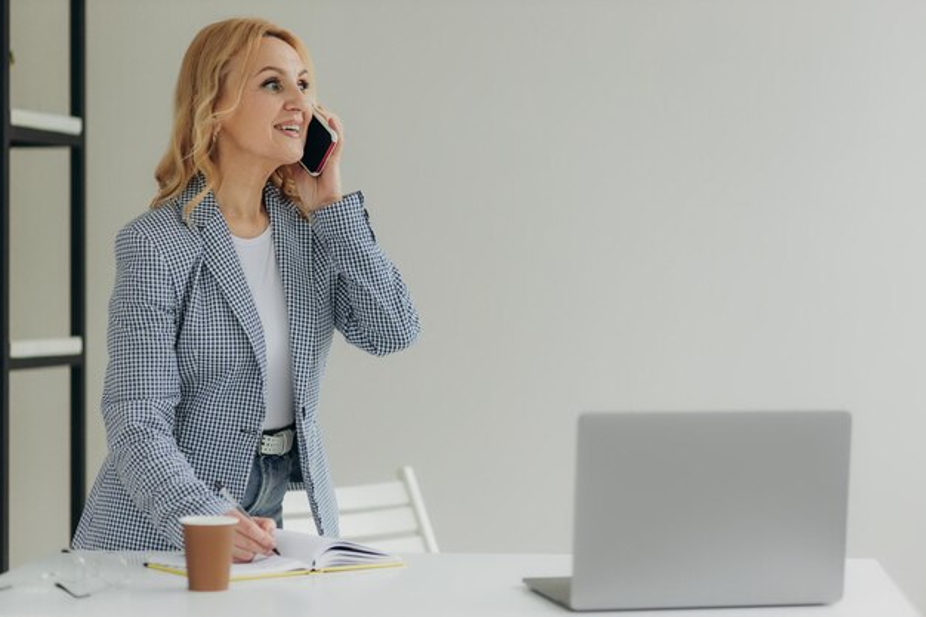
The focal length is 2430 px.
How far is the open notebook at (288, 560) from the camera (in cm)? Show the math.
Edges: (143, 565), (369, 547)
True span ≈ 31.3 cm
Span in pixels = √((369 − 143)² + (565 − 547)²) = 227 px
Depth = focal length × true span ÷ span in pixels = 2430 × 31.3 ÷ 227 = 335.1 cm
